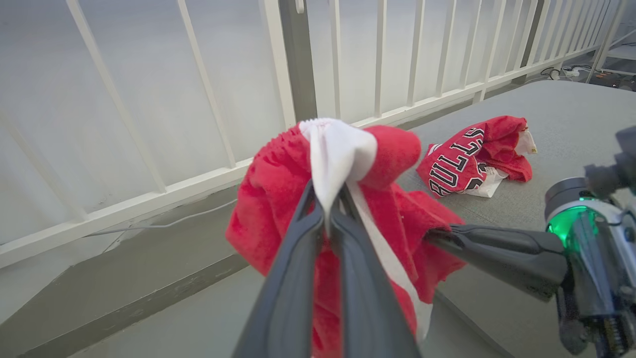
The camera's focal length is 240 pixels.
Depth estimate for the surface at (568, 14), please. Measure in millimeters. It's roughly 1459 mm from the lens.
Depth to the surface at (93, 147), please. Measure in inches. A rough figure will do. Close to 29 in.
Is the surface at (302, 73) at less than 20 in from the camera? No.
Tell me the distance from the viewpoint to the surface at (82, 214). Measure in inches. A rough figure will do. It's roughly 23 in from the lens.
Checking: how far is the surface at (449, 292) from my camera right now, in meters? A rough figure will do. It's about 0.49 m away.
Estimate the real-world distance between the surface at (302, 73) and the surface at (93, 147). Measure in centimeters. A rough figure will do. It comes to 74 cm.
